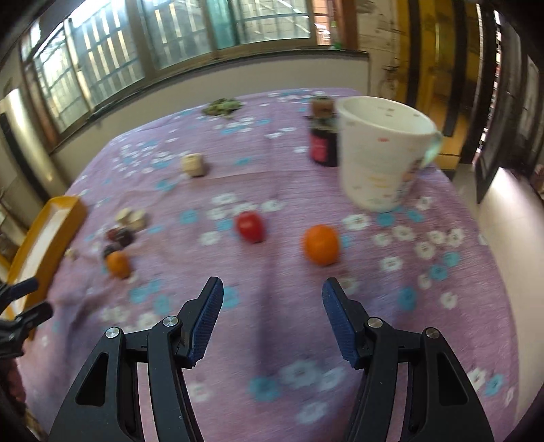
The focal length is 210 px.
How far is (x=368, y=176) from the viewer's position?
6.81 inches

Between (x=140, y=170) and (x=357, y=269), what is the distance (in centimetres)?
41.7

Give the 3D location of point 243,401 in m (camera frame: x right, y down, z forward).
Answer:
(-0.020, 0.128, 0.113)

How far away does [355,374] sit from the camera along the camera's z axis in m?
0.11

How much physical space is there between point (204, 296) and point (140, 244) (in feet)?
0.60

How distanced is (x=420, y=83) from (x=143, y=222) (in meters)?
1.39

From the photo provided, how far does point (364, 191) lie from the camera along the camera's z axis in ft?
0.62

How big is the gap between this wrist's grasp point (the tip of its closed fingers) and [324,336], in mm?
62

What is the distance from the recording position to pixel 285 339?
14.2 centimetres

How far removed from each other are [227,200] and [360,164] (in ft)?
0.52

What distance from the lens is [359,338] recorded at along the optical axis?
0.218ft

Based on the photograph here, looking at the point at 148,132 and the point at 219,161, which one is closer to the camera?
the point at 219,161

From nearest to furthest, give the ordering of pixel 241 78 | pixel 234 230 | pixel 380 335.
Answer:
1. pixel 380 335
2. pixel 234 230
3. pixel 241 78

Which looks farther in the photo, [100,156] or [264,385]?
[100,156]

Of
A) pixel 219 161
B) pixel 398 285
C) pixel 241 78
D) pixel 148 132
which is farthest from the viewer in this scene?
pixel 241 78

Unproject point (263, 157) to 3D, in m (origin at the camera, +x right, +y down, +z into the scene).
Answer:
(-0.010, -0.103, 0.300)

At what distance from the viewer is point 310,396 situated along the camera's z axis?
0.361 ft

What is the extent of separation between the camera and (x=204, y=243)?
0.21m

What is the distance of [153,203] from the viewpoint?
0.27 meters

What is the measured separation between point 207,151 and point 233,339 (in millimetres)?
311

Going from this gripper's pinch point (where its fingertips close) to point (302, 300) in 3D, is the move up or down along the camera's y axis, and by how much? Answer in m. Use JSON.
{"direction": "down", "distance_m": 0.023}

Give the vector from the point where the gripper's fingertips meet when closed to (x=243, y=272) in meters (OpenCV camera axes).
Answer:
(-0.025, 0.005, 0.056)

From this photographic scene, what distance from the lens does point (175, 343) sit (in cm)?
6.4

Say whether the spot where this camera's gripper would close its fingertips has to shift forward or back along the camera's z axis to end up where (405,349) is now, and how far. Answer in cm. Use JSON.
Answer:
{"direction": "back", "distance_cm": 7.1}

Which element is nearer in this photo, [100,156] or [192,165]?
[192,165]

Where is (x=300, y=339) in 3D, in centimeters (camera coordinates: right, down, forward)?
(2.3, 8.5, 14.0)

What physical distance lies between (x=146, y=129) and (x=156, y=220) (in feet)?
1.61
